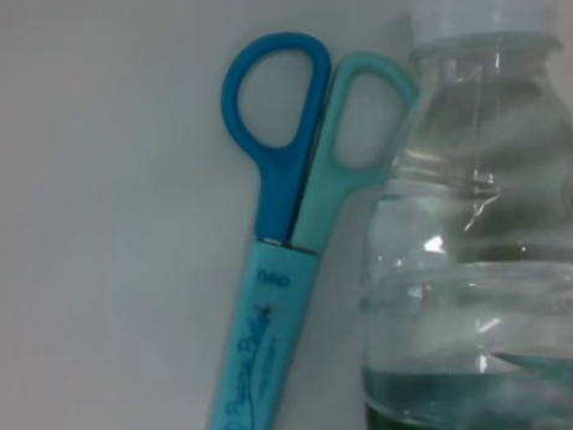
1. depth from camera for pixel (54,414)
A) 317 millimetres
B) 206 millimetres
B)
2. How much distance separates the camera from pixel (287,117)?
A) 200 millimetres
B) 339 millimetres
A)
3. distance camera pixel (43,178)
A) 109 millimetres
B) 722 millimetres
C) 384 millimetres
D) 204 millimetres
D)
4. how far pixel (239,283) from pixel (128,390)
A) 42 millimetres
B) 92 millimetres
C) 440 millimetres
D) 201 millimetres
A)
5. Q: distance between pixel (55,213) and pixel (112,86)?
A) 22 millimetres
B) 38 millimetres
B)
6. Next, the distance between pixel (43,178) and pixel (54,414).
A) 296 millimetres
B) 138 millimetres
C) 64 millimetres
D) 30 millimetres
C)
